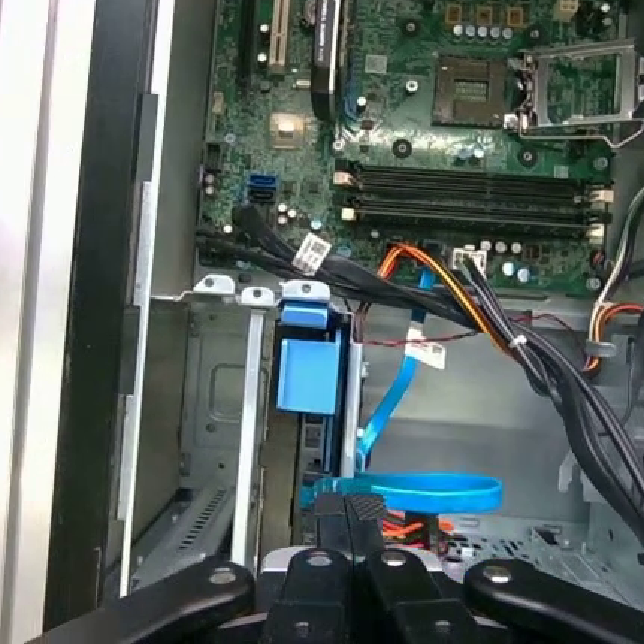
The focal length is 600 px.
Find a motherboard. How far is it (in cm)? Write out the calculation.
Pixel: (428, 87)
Edge pixels: (213, 76), (631, 116)
Size in the image = sqrt((631 - 213)**2 + (116 - 76)**2) = 420 px
True size ~ 24.3 cm
Depth = focal length * true size / size in the image = 600 * 24.3 / 420 = 34.7 cm
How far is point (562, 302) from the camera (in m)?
0.358
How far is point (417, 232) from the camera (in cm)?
35.1
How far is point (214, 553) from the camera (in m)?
0.261
